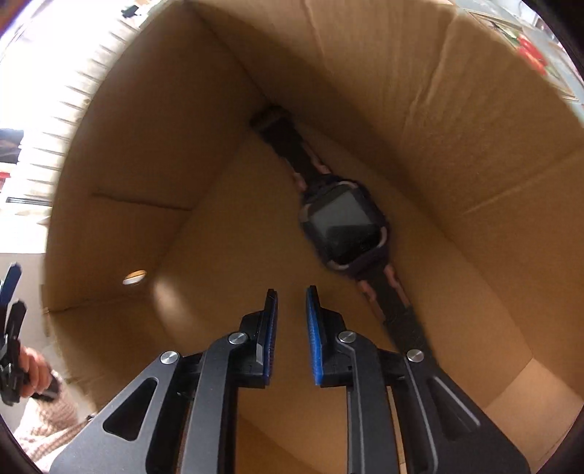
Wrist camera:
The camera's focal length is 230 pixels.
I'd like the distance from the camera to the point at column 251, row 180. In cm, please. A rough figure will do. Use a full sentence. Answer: From the viewpoint of this photo, the point at column 251, row 180 is 16 centimeters away.
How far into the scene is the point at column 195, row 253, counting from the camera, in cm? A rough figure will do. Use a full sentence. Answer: Looking through the camera, the point at column 195, row 253 is about 17 centimeters away.
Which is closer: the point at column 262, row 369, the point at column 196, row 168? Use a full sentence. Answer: From the camera's viewpoint, the closer of the point at column 262, row 369 and the point at column 196, row 168 is the point at column 262, row 369.
